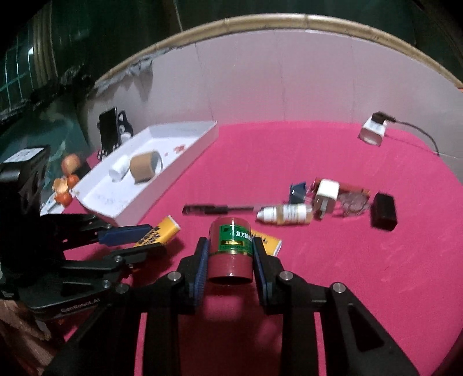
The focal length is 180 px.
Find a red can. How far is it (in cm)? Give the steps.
Location: (230, 250)
Edges: (209, 251), (252, 251)
Size in the image = 252 - 209 = 43 px
Physical size ~ 2.6 cm
Depth = focal length * physical size / size in the image = 180 * 2.6 / 43 = 10.9 cm
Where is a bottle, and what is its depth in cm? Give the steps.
Location: (291, 213)
Edges: (284, 204), (285, 224)
Size in the image = sqrt((285 - 284)**2 + (224 - 204)**2) = 20 px
Physical size ~ 2.1 cm
Depth = focal length * physical size / size in the image = 180 * 2.1 / 20 = 18.9 cm
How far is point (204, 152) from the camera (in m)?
0.365
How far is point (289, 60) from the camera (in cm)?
31.3
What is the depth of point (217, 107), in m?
0.439
